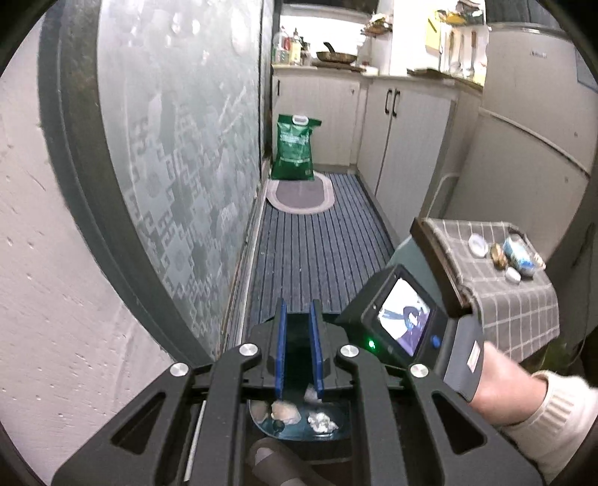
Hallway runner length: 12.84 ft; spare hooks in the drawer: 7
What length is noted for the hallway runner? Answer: 12.84 ft
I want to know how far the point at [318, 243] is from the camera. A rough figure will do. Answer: About 0.98m.
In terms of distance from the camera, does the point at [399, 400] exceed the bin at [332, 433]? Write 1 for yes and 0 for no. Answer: 0
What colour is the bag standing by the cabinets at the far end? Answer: Green
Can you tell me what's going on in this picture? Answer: A hand holds a gripper device with a small lit screen above an open container with crumpled scraps in it, looking into a narrow kitchen with pale cabinets, a pan on the counter and a small table with a checked cloth.
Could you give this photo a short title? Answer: Gripper view of a narrow kitchen
